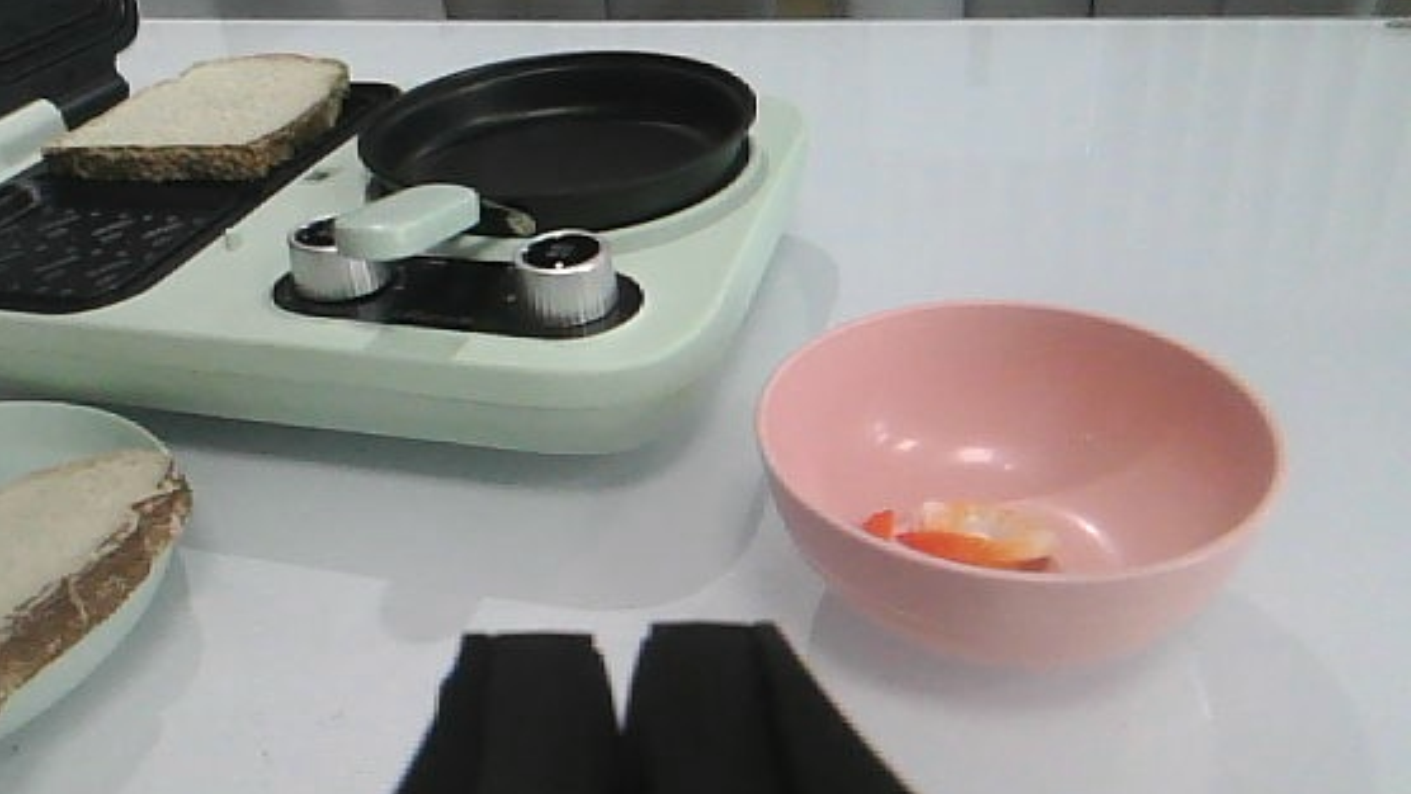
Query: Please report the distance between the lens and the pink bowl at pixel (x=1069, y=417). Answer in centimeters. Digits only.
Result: 38.1
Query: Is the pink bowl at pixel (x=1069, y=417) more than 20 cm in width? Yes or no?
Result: No.
